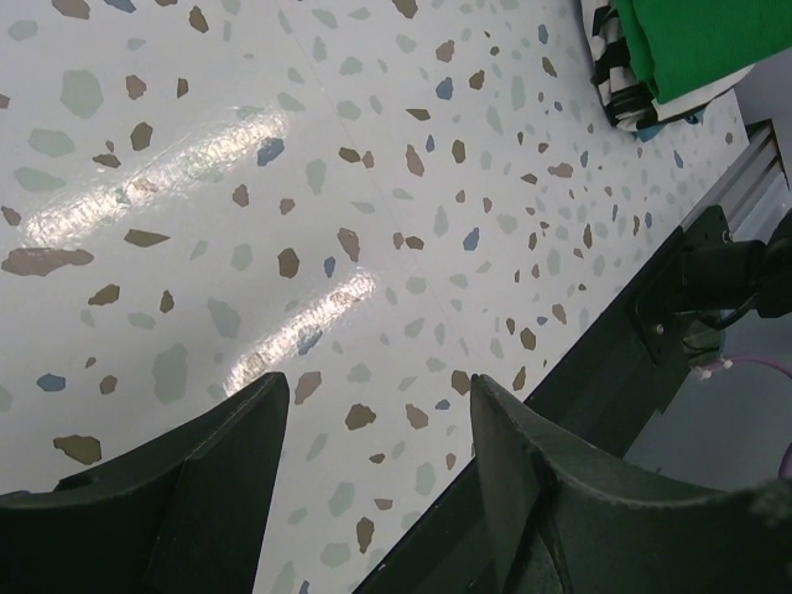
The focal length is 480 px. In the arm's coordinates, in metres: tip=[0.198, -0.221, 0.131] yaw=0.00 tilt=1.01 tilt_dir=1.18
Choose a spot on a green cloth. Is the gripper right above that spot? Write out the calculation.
Green cloth: at (686, 43)
Going straight down, the gripper lands at: (263, 358)
Gap right in the image ≈ 0.273 m
Gap up in the image ≈ 0.219 m
Image right, in the arm's axes = (cos(yaw), sin(yaw)) = (cos(0.00), sin(0.00)) = (1.000, 0.000)
Image up, in the arm's axes = (-sin(yaw), cos(yaw)) = (0.000, 1.000)
Move = gap right × image right + gap up × image up = 0.273 × (1.000, 0.000) + 0.219 × (0.000, 1.000) = (0.273, 0.219) m
Goal = tip + move = (0.198, -0.221) + (0.273, 0.219) = (0.471, -0.002) m
Length of the move = √(0.273² + 0.219²) = 0.350 m
Lined up (within 0.02 m)? 0.350 ≥ 0.02, so no
